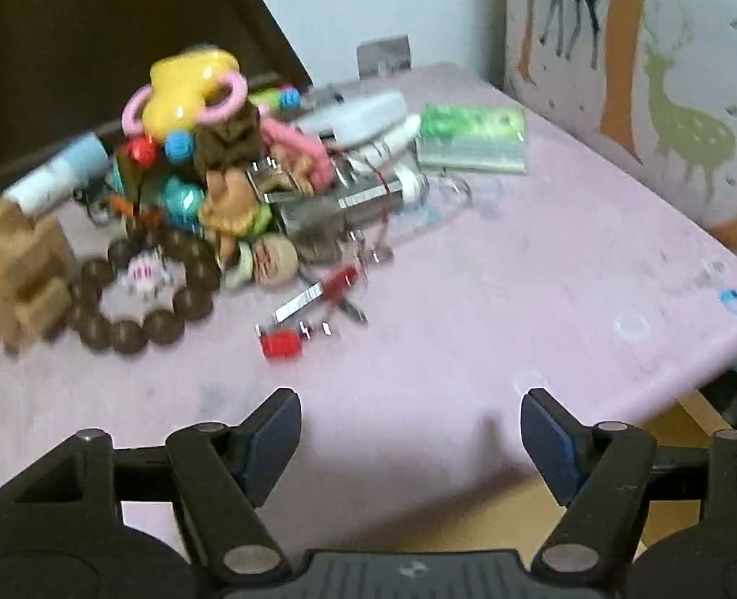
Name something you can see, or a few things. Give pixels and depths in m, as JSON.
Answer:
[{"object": "green packet", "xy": [473, 138], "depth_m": 0.331}, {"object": "table", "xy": [562, 294], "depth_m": 0.252}]

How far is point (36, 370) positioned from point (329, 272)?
0.168m

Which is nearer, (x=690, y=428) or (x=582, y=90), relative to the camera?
(x=690, y=428)

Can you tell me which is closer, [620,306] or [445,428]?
[445,428]

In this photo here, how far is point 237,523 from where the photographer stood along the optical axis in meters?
0.070

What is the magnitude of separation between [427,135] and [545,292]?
0.140m

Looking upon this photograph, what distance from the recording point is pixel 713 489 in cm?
6.8

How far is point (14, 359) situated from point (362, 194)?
21.8 centimetres

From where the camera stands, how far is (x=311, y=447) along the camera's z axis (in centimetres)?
20.6

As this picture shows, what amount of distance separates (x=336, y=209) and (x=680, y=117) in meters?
0.206

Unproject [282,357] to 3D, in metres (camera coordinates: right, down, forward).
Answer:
(-0.039, 0.026, 0.240)

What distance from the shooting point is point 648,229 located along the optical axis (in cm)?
28.2

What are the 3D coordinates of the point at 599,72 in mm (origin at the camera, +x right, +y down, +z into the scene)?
(151, -150, 313)

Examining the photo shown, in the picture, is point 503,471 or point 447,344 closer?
point 503,471

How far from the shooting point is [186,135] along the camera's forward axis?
261mm

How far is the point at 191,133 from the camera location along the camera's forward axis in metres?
0.266

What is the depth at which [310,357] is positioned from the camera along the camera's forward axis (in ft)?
0.788

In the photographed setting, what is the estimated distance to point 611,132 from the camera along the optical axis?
13.00 inches
